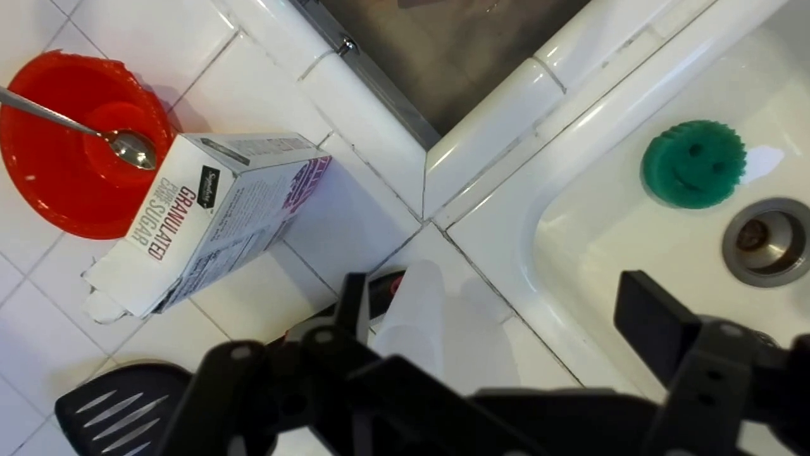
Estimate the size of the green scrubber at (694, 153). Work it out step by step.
Real size ≈ 9.9 cm
Endpoints: (694, 121), (694, 208)
Apparent size = 208 − 121 = 87 px
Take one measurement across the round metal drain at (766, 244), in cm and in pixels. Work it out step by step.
Real size ≈ 11.1 cm
Endpoints: (766, 200), (766, 287)
Apparent size = 287 − 200 = 87 px
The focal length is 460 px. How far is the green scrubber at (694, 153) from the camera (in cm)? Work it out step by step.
Depth = focal length × real size / apparent size = 460 × 9.9 / 87 = 52.3 cm
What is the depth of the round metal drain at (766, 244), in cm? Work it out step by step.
Depth = focal length × real size / apparent size = 460 × 11.1 / 87 = 58.7 cm
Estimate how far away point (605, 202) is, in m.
0.577
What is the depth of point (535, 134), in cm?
37.7
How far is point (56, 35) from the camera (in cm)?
40.2
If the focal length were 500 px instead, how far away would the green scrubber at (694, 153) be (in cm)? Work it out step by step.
Depth = focal length × real size / apparent size = 500 × 9.9 / 87 = 56.9 cm
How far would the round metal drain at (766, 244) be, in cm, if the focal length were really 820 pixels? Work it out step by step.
Depth = focal length × real size / apparent size = 820 × 11.1 / 87 = 104.6 cm
